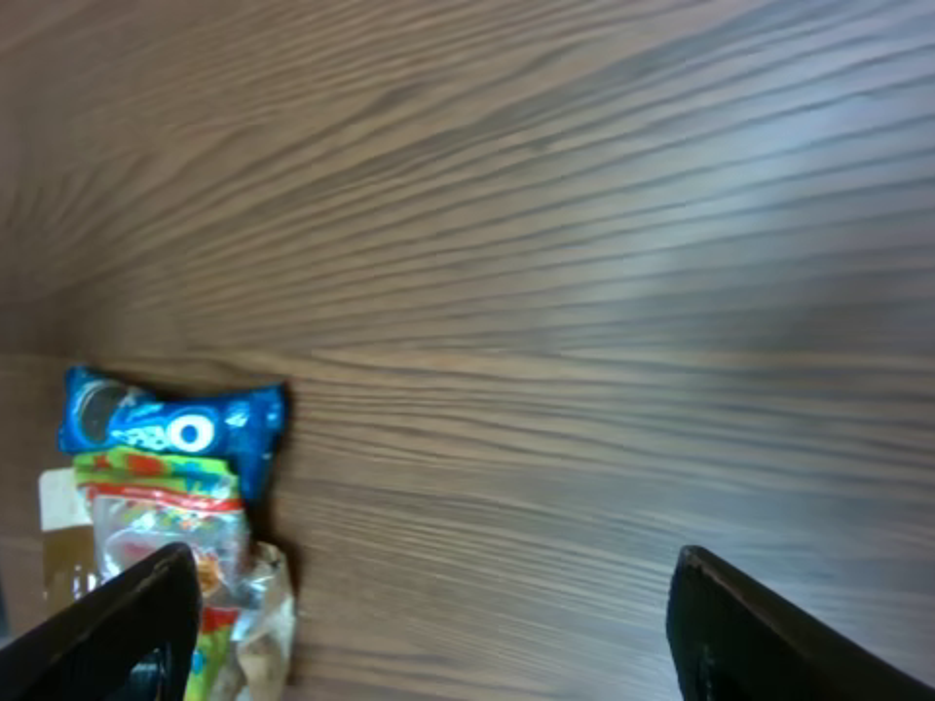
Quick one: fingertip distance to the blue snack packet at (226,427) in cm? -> 26.5
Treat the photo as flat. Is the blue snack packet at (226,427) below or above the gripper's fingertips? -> above
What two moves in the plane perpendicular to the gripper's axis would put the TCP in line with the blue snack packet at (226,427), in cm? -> left 11.0, down 10.7
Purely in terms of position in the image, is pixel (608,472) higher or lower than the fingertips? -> higher
